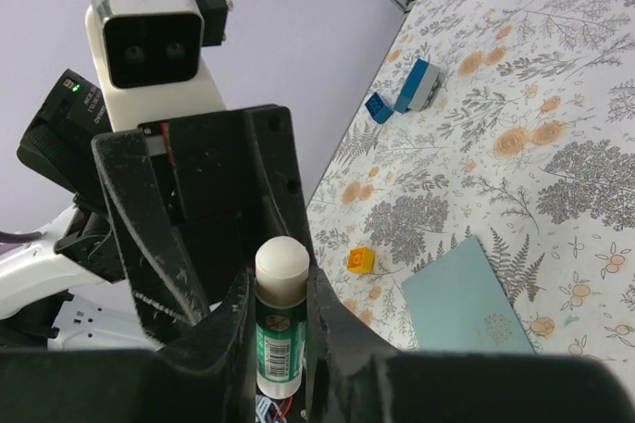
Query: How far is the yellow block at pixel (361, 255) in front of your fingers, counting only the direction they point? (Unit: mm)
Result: 256 millimeters
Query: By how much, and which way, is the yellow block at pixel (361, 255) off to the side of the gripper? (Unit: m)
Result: 0.110 meters right
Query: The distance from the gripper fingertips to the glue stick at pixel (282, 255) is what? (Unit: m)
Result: 0.025 meters
